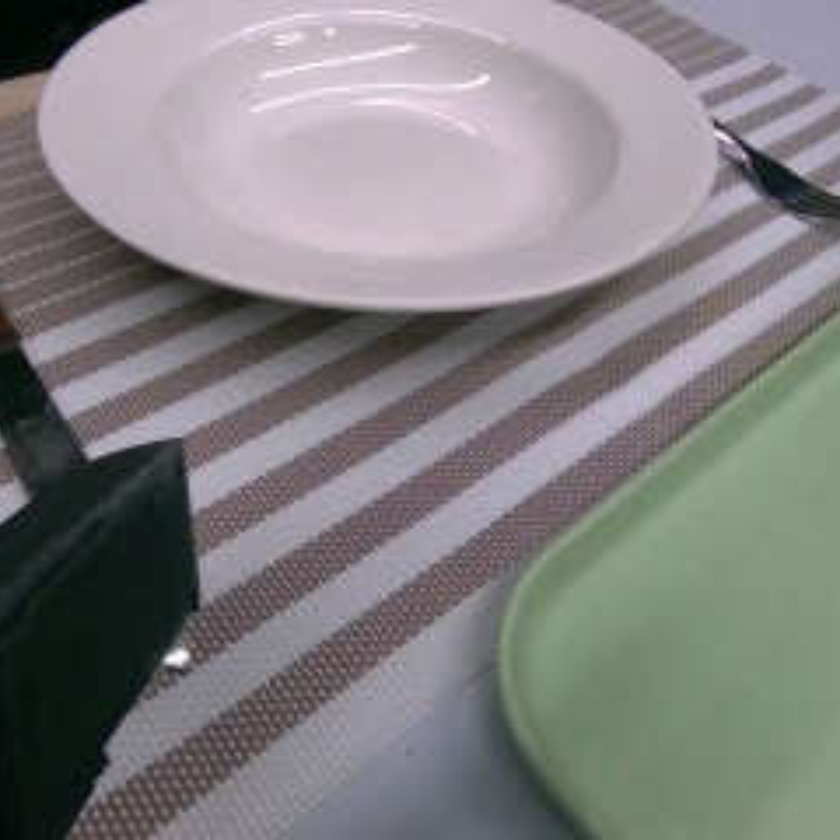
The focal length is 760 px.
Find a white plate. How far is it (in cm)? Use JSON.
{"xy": [418, 155], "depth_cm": 27.1}
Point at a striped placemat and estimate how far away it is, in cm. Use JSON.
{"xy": [407, 442], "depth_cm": 19.8}
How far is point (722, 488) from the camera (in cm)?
19.4
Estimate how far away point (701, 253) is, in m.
0.263
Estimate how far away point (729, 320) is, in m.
0.241
